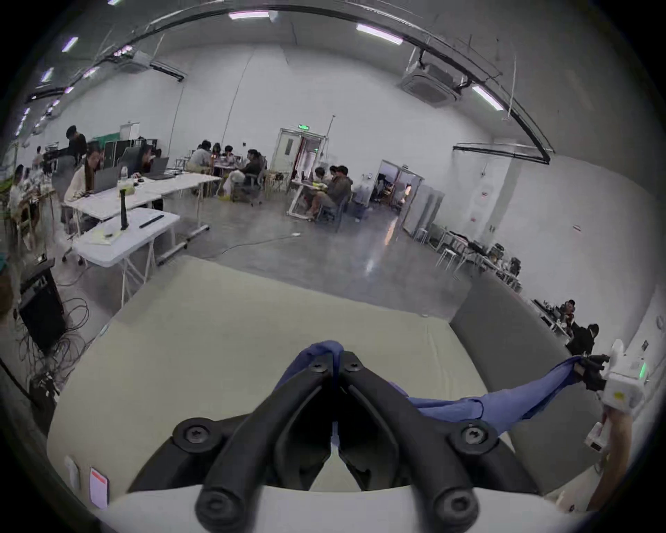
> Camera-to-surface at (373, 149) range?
5.60 meters
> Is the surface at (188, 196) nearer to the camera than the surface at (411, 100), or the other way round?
the surface at (188, 196)
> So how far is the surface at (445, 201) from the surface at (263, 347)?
7.71 meters
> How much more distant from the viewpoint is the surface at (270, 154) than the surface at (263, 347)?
4.82 meters
